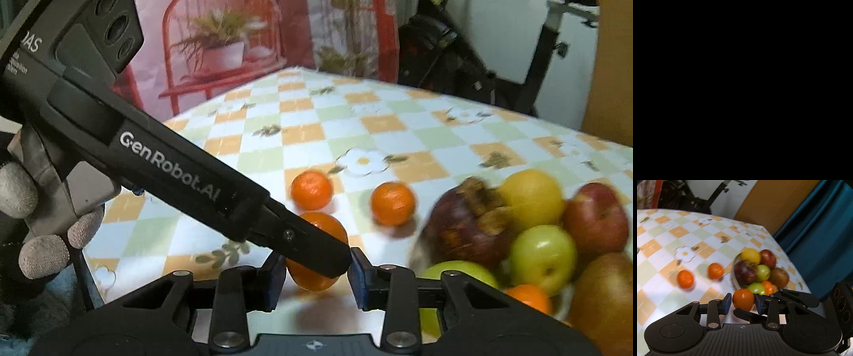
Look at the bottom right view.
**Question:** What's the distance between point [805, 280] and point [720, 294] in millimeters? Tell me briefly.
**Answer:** ~496 millimetres

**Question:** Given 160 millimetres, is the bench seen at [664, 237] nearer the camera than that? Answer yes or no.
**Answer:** no

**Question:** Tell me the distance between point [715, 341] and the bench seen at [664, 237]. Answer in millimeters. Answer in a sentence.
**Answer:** I'd say 292 millimetres.

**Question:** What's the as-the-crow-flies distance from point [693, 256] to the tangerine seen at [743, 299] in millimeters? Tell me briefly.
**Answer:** About 169 millimetres apart.

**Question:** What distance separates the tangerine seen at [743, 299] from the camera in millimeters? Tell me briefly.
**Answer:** Estimated at 140 millimetres.

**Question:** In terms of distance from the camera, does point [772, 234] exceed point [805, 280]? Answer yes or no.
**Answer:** yes

